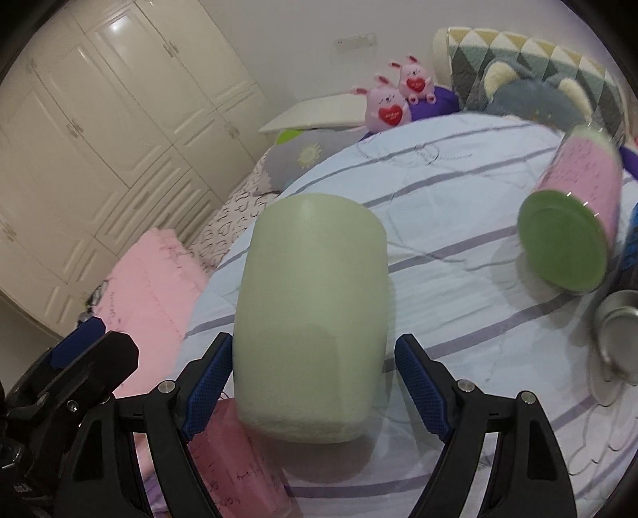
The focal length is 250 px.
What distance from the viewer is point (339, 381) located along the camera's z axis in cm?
8.5

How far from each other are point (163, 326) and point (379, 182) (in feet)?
2.04

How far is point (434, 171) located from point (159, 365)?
648 mm

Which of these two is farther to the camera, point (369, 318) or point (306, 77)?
point (306, 77)

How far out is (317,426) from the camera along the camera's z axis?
0.08m

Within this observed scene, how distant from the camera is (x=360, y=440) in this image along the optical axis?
0.341 feet

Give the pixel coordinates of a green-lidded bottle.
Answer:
[566,235]

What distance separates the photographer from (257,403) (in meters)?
0.09

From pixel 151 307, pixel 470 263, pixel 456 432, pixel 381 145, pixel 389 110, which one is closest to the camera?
pixel 456 432

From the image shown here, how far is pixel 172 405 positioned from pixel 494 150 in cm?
29.2

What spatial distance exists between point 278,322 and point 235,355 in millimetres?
30

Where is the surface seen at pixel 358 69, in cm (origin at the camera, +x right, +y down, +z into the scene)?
(22.5, -104.4, 93.0)

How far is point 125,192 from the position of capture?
44.98 inches

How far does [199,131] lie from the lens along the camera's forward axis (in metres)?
1.32

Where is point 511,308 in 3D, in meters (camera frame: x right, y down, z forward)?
(0.112, 0.020, 0.105)

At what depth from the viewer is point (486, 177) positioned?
0.511ft

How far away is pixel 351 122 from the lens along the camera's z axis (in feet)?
2.80

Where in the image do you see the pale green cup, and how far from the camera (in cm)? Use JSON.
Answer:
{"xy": [311, 319], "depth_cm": 8.9}

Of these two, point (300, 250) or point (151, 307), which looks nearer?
point (300, 250)
